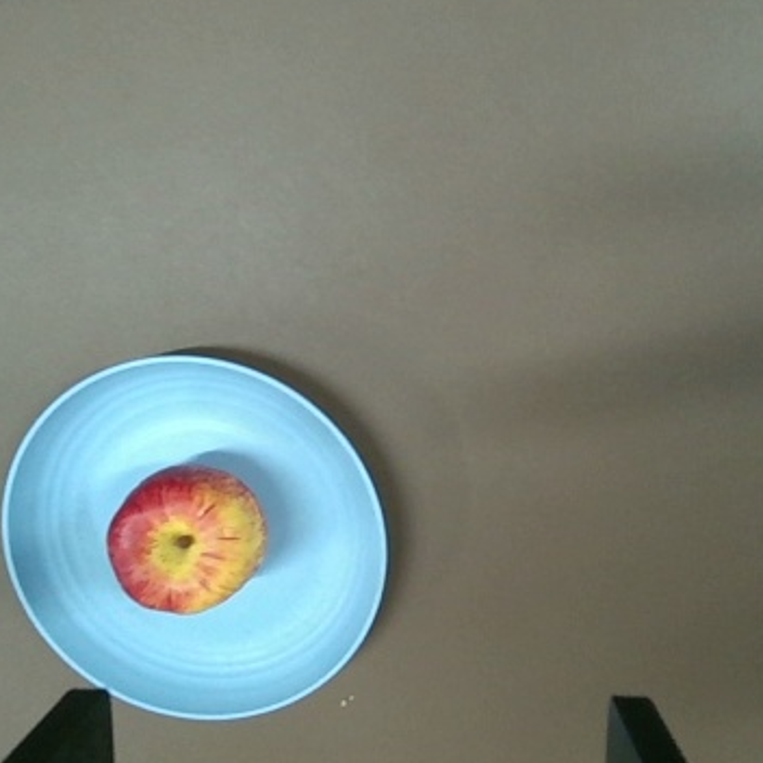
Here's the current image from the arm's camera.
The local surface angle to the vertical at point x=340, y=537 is 76 degrees.
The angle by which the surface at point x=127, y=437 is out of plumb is 80 degrees.
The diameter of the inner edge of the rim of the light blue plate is 0.19 metres.
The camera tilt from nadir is 13 degrees.
